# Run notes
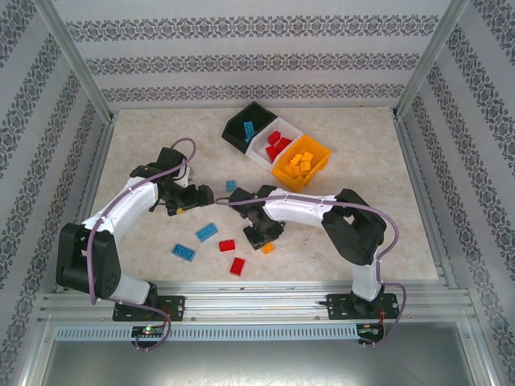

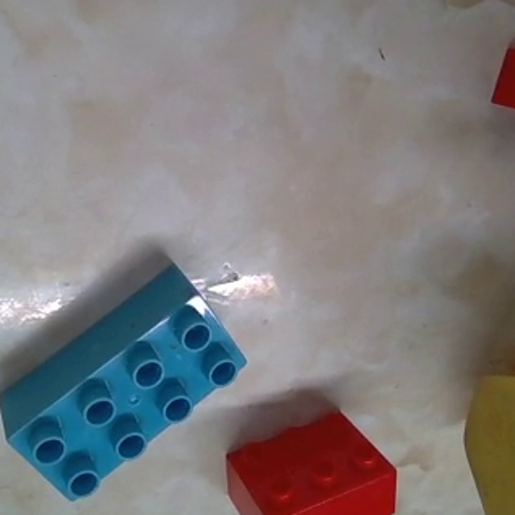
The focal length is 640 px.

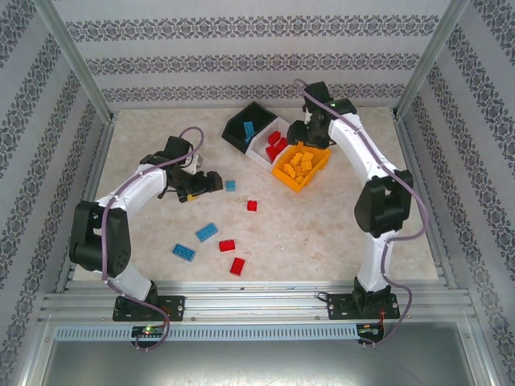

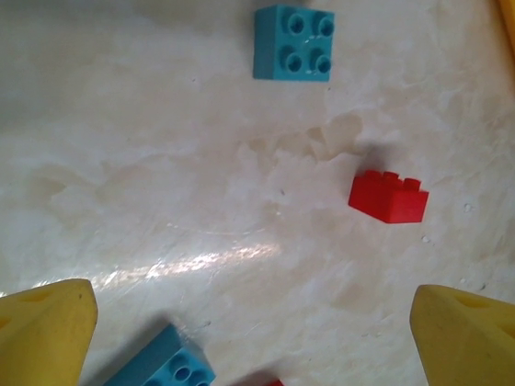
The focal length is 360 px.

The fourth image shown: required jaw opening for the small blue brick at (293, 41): 0.036m
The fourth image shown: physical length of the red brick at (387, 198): 0.044m
